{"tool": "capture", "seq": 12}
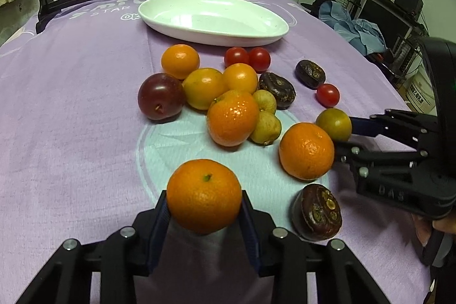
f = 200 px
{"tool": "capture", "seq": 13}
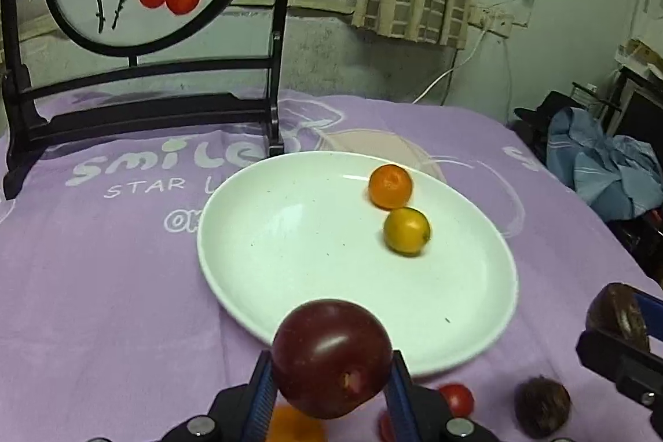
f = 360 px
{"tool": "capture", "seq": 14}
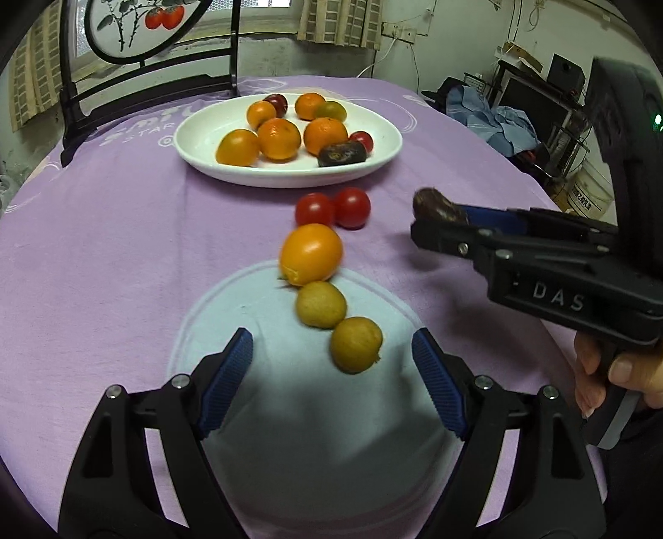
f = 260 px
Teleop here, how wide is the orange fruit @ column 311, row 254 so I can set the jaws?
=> About 3.7 cm
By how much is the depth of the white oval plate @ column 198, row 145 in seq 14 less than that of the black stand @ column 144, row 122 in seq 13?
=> 13.3 cm
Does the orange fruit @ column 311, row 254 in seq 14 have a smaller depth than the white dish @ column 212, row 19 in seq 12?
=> Yep
